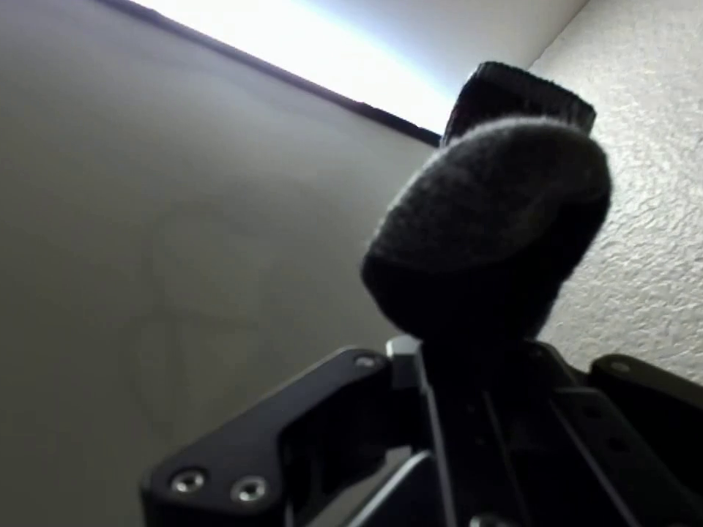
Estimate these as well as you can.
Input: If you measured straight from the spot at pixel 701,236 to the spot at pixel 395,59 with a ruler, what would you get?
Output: The estimated distance from the spot at pixel 395,59 to the spot at pixel 701,236 is 13.0 inches.
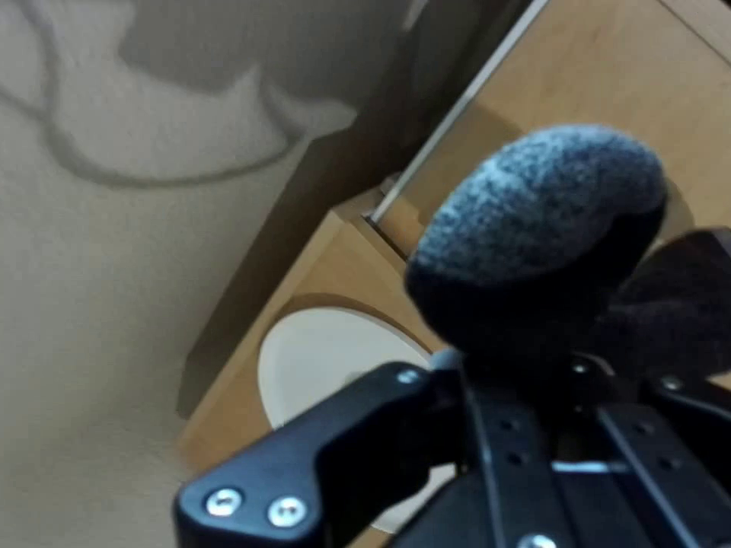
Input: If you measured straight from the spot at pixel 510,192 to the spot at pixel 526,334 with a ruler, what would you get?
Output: The estimated distance from the spot at pixel 526,334 to the spot at pixel 510,192 is 1.4 inches.
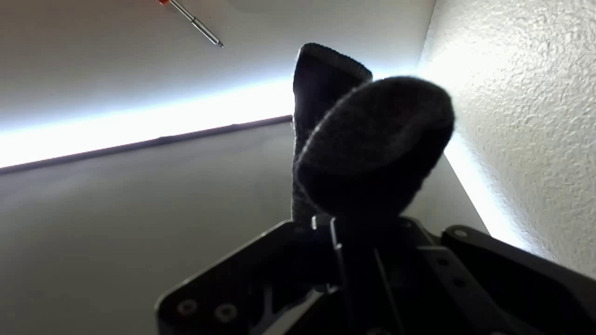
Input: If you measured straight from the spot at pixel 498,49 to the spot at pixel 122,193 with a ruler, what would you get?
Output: The estimated distance from the spot at pixel 122,193 to the spot at pixel 498,49 is 22.8 inches.
